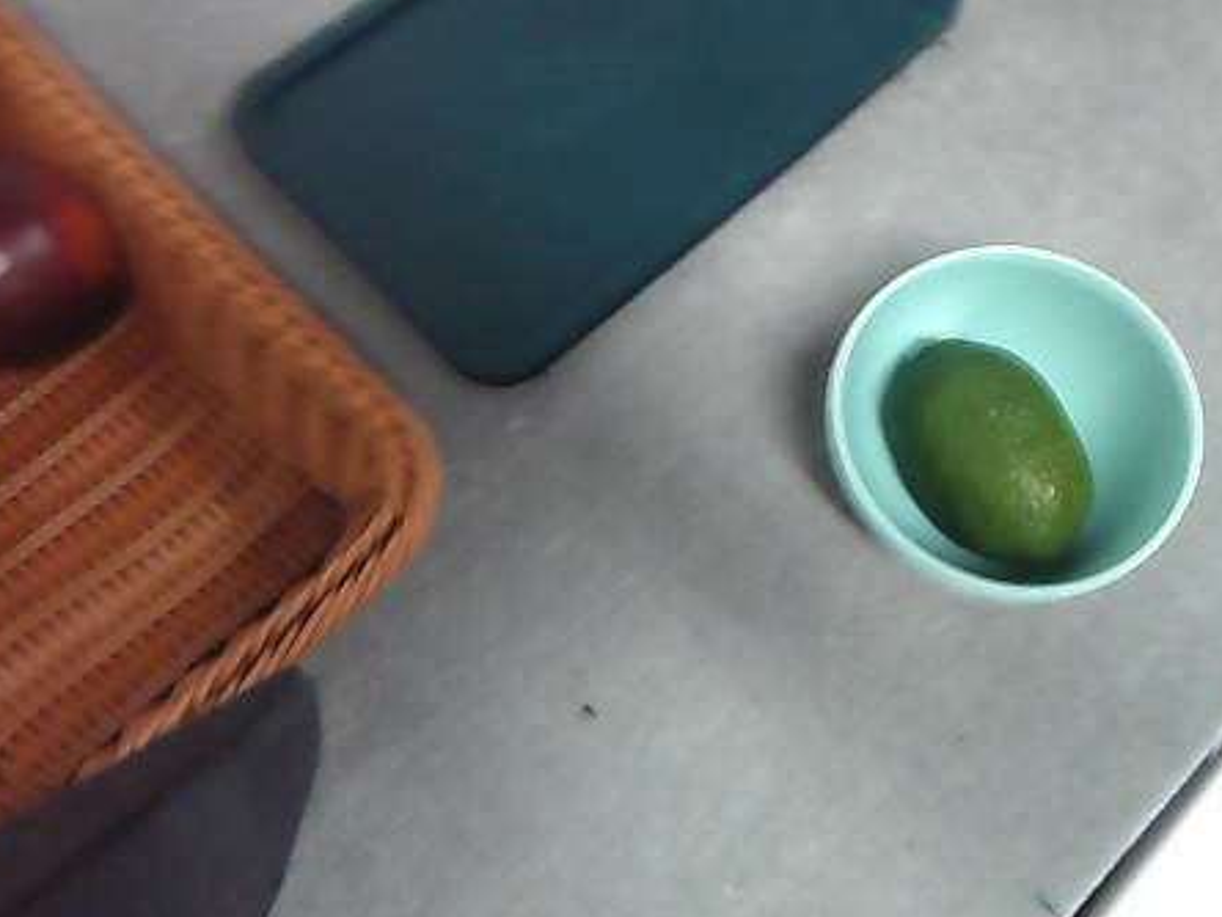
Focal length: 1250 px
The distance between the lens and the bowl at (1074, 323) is 43.8 cm.
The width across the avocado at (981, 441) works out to 5.7 cm.
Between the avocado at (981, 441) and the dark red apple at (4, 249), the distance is 31.0 cm.
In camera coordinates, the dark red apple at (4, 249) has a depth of 38.8 cm.
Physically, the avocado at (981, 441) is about 8.2 cm in length.
